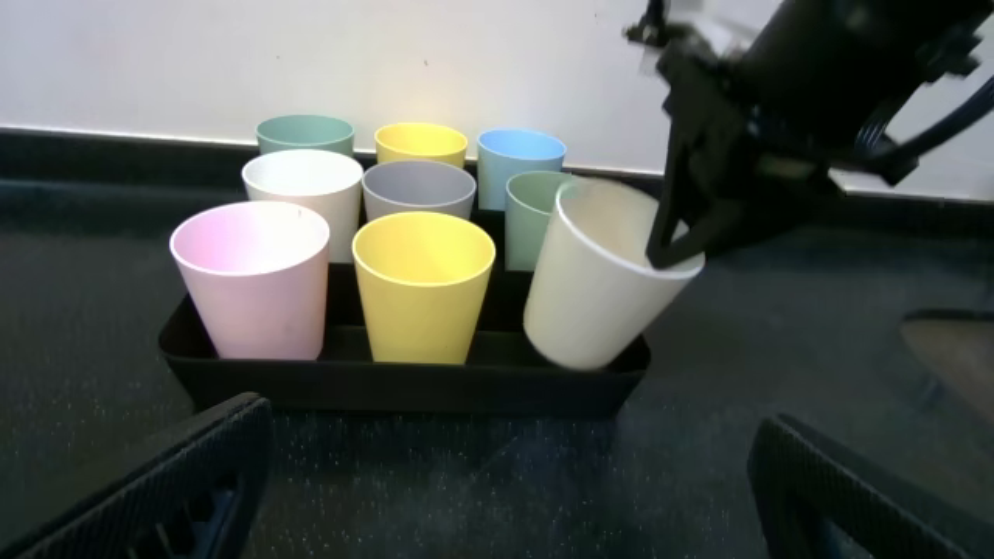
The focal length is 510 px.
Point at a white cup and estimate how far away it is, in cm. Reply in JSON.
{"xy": [598, 295], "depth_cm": 24.3}
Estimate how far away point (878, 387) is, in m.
0.350
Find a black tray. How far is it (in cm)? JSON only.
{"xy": [508, 382], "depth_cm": 27.2}
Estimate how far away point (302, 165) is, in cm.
35.9
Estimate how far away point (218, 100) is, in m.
0.466
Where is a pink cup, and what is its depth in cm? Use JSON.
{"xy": [250, 247], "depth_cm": 29.6}
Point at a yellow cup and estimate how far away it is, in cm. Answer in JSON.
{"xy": [423, 250], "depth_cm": 31.0}
